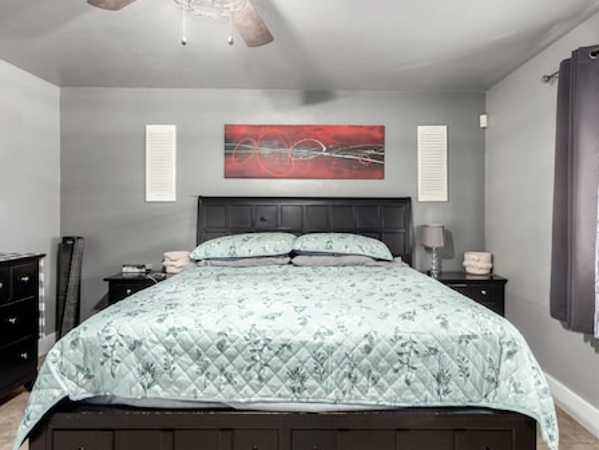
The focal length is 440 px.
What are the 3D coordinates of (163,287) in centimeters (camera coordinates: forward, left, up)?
(255, 77, -36)

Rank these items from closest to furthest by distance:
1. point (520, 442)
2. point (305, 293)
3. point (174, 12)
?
point (520, 442) < point (305, 293) < point (174, 12)

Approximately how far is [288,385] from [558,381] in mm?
2264

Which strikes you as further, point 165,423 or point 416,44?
point 416,44

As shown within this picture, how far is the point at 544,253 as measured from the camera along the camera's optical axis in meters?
3.15

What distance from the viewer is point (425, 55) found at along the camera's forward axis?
3317mm

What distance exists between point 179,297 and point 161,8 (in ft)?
5.66

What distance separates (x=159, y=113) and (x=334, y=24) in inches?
83.6

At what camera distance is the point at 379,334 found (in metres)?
1.76

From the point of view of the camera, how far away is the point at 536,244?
3.26 m

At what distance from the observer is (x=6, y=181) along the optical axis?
12.1 ft

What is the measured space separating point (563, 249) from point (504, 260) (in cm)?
118

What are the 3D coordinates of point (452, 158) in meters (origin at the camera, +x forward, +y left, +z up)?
(4.23, -1.48, 0.63)

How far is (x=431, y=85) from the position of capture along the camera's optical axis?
4.03 meters

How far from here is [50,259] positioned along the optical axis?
418cm

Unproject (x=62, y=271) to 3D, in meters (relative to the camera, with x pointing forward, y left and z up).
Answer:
(4.14, 2.18, -0.43)

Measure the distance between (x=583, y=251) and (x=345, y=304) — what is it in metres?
1.45

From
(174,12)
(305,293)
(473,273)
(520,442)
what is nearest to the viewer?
(520,442)

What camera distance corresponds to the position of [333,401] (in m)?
1.74

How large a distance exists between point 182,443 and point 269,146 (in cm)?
295

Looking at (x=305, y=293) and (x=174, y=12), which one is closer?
(x=305, y=293)

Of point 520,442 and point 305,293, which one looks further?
point 305,293

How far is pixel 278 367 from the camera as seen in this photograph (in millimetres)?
1745
